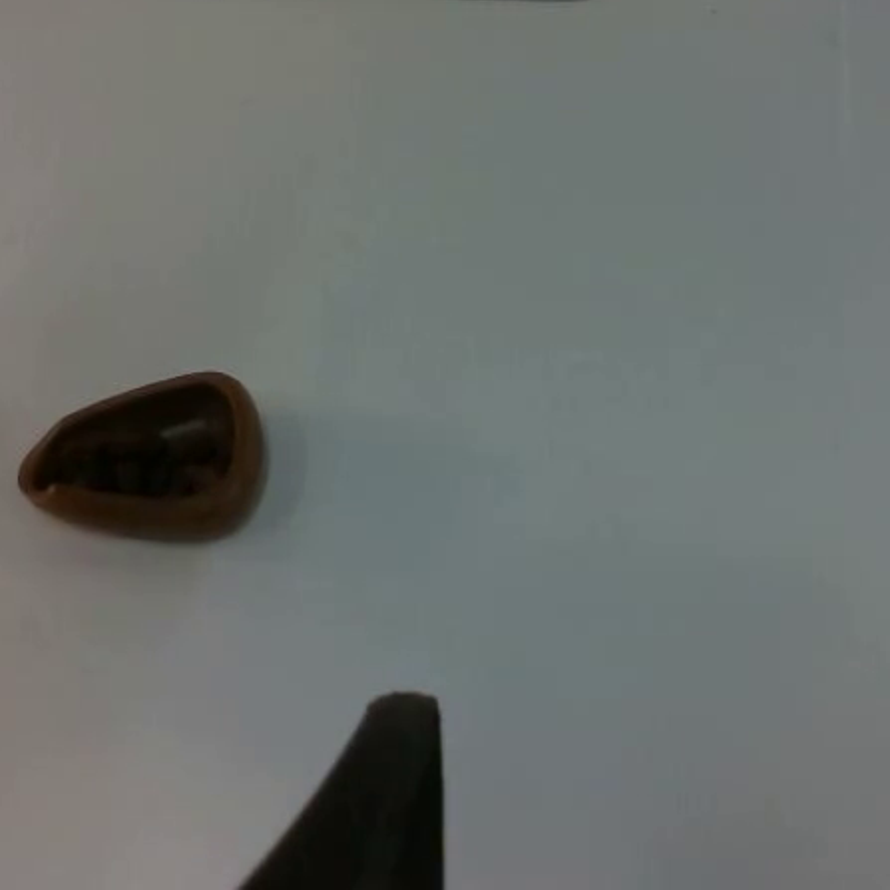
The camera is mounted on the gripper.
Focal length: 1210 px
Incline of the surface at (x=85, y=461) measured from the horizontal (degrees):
20
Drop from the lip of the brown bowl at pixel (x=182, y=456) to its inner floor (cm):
2.1
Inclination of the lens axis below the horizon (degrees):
50
